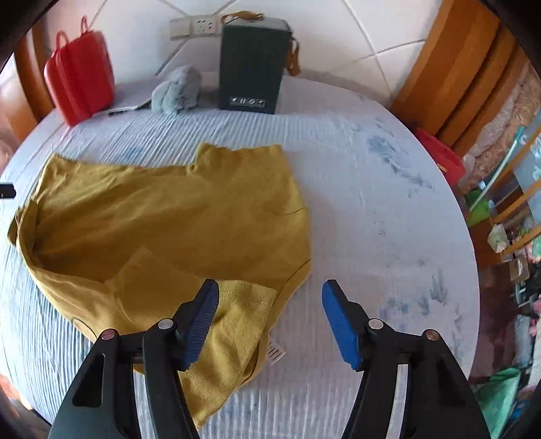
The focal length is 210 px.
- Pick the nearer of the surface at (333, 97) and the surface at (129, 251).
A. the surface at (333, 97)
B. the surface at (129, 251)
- B. the surface at (129, 251)
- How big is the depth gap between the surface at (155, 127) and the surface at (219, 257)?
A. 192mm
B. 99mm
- B. 99mm
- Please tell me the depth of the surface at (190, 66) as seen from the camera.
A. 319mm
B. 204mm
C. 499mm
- A. 319mm
